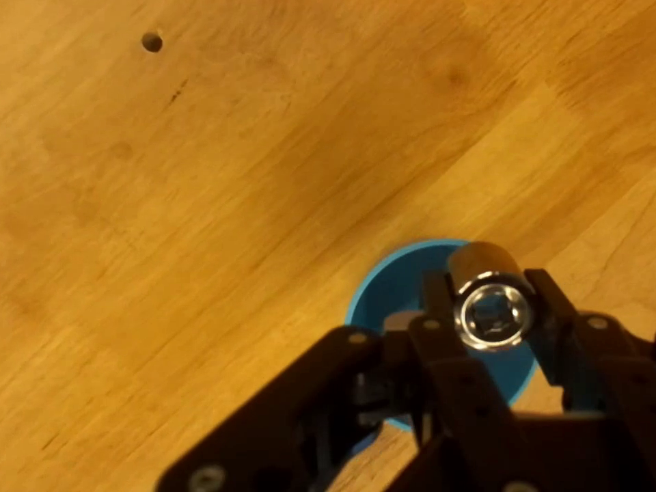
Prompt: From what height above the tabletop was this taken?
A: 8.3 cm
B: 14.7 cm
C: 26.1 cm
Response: C: 26.1 cm

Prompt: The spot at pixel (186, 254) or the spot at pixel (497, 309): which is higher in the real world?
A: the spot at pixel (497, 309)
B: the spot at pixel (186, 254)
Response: A: the spot at pixel (497, 309)

